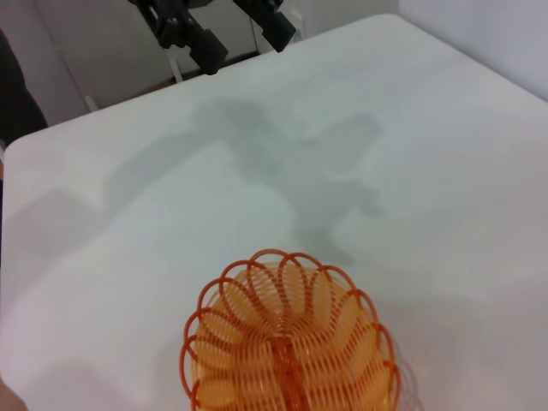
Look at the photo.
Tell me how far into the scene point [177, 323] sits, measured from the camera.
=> It's about 43.5cm away.
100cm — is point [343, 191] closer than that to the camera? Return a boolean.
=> True
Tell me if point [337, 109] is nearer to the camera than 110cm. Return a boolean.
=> True
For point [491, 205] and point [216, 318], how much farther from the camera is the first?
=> by 11.8cm
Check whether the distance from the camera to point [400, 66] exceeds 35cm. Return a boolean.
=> True
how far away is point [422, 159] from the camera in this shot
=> Looks like 54.7cm.
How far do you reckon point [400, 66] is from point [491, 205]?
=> That's roughly 28.2cm.
